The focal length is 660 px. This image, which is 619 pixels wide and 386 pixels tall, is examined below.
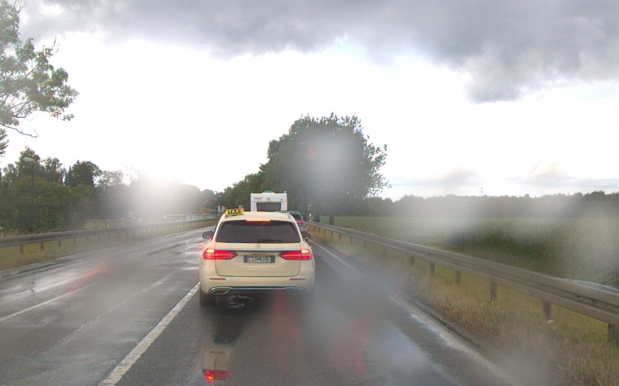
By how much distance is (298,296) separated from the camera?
31.3 ft

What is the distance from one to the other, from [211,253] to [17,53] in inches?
821

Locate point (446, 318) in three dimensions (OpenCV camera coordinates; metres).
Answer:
(1.93, 1.69, 9.35)

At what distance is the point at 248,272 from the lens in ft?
31.4

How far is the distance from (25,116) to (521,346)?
27.5 m

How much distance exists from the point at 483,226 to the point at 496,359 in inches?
1081

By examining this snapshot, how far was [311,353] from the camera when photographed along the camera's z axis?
29.8 ft

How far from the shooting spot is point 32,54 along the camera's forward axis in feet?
87.9

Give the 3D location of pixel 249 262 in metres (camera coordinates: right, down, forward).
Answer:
(-0.87, 0.96, 9.48)

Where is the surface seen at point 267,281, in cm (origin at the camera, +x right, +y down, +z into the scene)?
(-60, 121, 946)

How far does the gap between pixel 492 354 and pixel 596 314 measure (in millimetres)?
1523

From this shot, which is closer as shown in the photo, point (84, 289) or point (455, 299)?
point (455, 299)

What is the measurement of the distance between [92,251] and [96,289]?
47.7 ft

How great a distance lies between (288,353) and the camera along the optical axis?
9.40 metres

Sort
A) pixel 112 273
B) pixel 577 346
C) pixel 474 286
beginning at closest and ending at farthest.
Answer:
1. pixel 577 346
2. pixel 474 286
3. pixel 112 273

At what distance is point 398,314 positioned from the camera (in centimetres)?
976

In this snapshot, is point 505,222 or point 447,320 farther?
point 505,222

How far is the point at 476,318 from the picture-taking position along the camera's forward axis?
29.3ft

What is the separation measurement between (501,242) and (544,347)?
25.7m

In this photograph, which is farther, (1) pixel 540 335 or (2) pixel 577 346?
(1) pixel 540 335

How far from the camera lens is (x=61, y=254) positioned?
23.3 m

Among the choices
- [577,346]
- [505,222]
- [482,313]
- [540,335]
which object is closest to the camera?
[577,346]

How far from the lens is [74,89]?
104 ft
